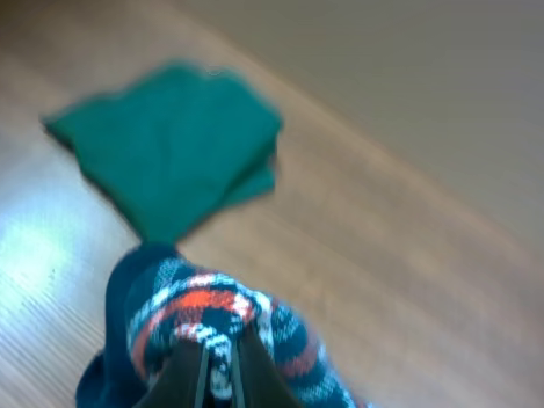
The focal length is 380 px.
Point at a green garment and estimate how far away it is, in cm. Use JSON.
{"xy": [171, 139], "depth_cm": 47.4}
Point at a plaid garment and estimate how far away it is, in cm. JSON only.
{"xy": [219, 307], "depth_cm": 9.1}
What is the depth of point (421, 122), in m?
0.59
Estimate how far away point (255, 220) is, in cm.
52.8
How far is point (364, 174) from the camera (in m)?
0.63
